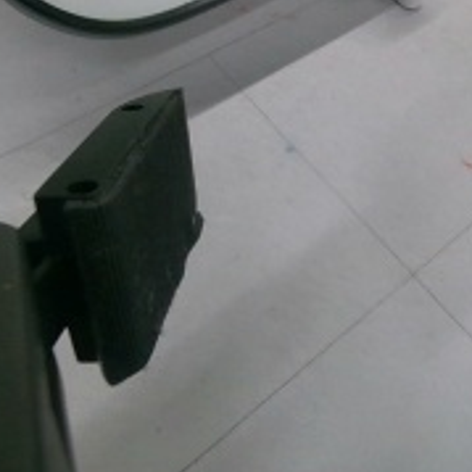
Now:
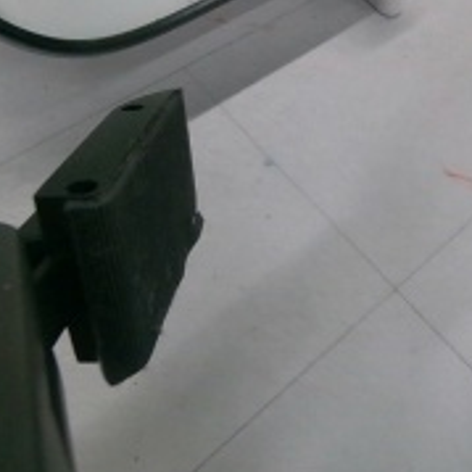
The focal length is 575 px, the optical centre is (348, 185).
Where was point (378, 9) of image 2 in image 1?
[399, 2]
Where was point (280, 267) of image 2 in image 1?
[300, 250]
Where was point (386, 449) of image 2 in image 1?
[401, 429]
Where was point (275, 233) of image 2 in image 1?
[295, 217]
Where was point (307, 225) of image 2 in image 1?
[326, 210]
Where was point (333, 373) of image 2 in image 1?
[350, 353]
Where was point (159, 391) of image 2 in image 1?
[181, 366]
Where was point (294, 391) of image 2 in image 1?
[312, 370]
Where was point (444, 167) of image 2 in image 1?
[462, 157]
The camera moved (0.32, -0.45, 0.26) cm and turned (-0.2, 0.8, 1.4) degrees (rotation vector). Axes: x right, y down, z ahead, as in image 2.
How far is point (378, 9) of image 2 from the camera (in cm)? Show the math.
Match in image 1: (399, 2)
Lens distortion: small
With the camera's turn undone = (399, 2) rotated by (0.2, -0.8, -1.4) degrees = (386, -1)
Shift in y = -1 − 9 = -10 px
Pixels from centre = -1 − 185 = -186 px
Depth = (focal length × move down − pixels from centre × move ahead) ÷ shift = (575 × (-0.45) − (-186) × 0.26) ÷ (-10) = (-258.75 − (-48.36)) ÷ (-10) = -210.39 ÷ (-10) = 21.0 cm
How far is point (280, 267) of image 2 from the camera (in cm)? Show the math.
Match in image 1: (300, 250)
Lens distortion: small
With the camera's turn undone = (300, 250) rotated by (0.2, -0.8, -1.4) degrees = (294, 249)
Shift in y = 249 − 267 = -18 px
Pixels from centre = 249 − 185 = 64 px
Depth = (focal length × move down − pixels from centre × move ahead) ÷ shift = (575 × (-0.45) − 64 × 0.26) ÷ (-18) = (-258.75 − 16.64) ÷ (-18) = -275.39 ÷ (-18) = 15.3 cm
